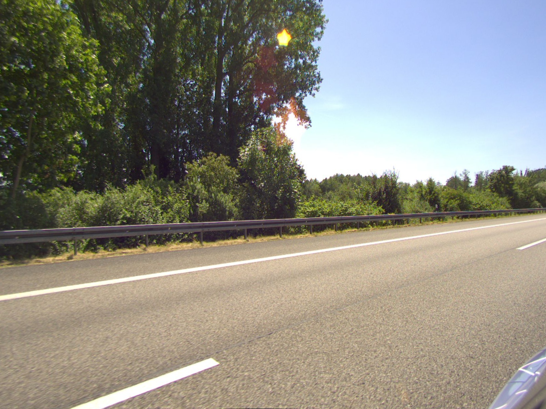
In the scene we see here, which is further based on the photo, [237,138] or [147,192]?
[237,138]

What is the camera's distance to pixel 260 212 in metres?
17.0

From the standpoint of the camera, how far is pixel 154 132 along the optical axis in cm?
2966

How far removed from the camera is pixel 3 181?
10.2 metres

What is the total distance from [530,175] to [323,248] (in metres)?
60.7

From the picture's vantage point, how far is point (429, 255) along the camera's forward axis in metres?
9.39

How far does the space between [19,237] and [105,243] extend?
3.25 meters

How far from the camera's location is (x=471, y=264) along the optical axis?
8.17 metres

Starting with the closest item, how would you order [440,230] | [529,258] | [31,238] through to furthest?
[31,238] → [529,258] → [440,230]

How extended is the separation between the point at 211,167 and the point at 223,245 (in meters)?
5.76

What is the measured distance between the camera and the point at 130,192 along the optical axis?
41.6ft

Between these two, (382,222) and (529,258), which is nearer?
(529,258)

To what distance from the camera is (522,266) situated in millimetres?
8046

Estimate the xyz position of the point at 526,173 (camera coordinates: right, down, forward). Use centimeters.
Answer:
(4276, -498, 5917)

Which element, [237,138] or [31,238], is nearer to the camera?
[31,238]

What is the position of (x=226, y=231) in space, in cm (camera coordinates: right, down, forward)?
(-211, 118, 1505)

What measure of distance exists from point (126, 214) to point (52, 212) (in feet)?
7.50

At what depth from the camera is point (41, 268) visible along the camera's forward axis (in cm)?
715

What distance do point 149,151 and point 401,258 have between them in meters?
28.7

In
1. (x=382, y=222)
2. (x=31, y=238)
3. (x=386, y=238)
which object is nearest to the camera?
(x=31, y=238)

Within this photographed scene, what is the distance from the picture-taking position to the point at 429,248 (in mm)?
10618

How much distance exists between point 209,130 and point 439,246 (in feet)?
79.2

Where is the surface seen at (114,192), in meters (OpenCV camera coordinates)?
(-5.72, -0.40, 11.94)
